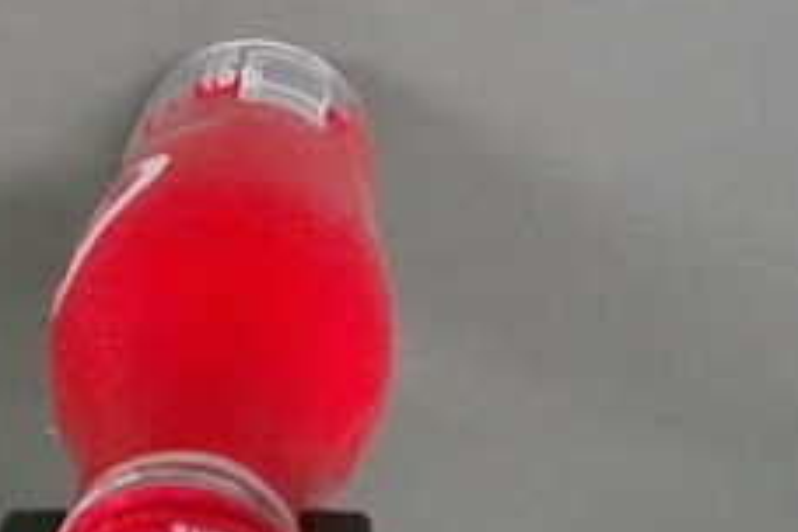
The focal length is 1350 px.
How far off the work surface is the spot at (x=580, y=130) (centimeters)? 0.0 centimetres
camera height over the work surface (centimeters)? 31.7 centimetres
